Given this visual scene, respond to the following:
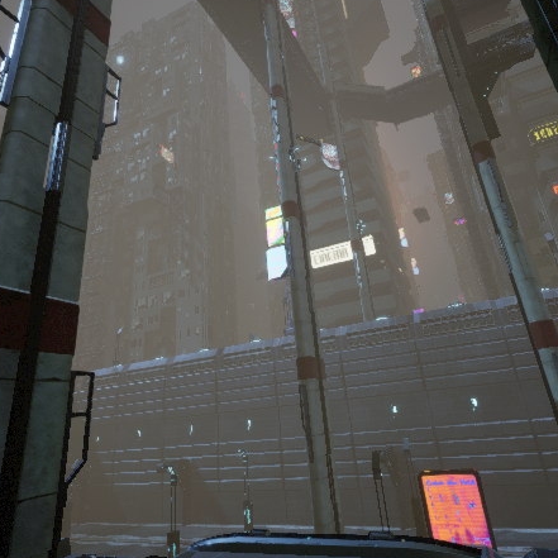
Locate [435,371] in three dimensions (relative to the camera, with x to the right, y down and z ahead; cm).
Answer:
(1135, 653, 2980)

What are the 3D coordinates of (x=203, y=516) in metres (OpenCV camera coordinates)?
(-6.26, 19.47, 35.52)

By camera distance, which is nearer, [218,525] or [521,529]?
[521,529]

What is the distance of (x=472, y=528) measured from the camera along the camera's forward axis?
26.9 meters

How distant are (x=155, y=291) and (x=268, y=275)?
43.7 meters

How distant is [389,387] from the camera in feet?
102

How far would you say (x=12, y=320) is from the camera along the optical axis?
7800 mm

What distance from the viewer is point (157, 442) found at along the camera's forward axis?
39356mm

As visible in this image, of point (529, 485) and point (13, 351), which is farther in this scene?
point (529, 485)

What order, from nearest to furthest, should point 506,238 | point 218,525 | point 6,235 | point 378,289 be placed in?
1. point 6,235
2. point 506,238
3. point 218,525
4. point 378,289

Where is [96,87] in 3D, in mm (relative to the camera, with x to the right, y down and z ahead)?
(-5080, -5357, 10926)

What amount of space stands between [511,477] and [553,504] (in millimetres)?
2397

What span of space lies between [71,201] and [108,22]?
647 centimetres

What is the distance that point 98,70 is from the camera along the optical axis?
11.1 meters

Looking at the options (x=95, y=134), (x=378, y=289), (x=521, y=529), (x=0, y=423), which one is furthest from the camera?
(x=378, y=289)

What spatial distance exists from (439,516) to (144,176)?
60924 mm

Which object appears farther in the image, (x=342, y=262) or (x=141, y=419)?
(x=342, y=262)

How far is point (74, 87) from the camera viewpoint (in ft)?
32.8

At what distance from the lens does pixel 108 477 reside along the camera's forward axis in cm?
4064

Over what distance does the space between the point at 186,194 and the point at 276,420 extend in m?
41.1

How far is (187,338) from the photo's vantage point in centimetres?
5834

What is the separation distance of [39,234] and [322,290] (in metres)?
40.6

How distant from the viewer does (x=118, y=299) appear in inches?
2620
